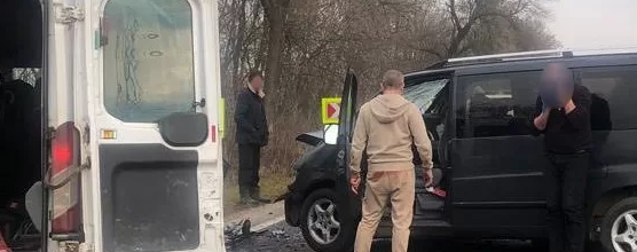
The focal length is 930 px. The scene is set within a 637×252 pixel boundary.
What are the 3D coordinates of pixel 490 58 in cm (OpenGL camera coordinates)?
(148, 58, -794)

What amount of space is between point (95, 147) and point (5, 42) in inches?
158

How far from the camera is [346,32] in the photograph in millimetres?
25837

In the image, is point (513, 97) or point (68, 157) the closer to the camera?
point (68, 157)

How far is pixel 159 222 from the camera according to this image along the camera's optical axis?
5.17m

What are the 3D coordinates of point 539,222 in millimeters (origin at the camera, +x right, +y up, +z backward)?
(1803, -791, -7526)

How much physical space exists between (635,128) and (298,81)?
58.5 ft

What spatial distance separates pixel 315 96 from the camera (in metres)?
25.0

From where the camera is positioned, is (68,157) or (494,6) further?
(494,6)

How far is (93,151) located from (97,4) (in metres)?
0.80

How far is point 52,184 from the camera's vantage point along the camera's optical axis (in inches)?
199

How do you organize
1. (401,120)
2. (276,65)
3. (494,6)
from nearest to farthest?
(401,120) < (276,65) < (494,6)

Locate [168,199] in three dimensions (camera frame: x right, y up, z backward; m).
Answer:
(-0.82, -0.41, -5.17)

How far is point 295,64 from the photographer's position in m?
24.8

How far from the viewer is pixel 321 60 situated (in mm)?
25819

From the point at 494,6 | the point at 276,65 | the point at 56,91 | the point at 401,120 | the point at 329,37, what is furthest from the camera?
the point at 494,6

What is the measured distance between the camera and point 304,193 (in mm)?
8771

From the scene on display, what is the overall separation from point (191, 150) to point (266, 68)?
15772 millimetres

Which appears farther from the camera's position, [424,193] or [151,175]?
[424,193]

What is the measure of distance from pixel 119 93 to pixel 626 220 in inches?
163

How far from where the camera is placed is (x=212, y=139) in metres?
5.17

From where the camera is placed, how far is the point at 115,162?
508 centimetres

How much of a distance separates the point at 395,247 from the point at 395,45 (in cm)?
2194
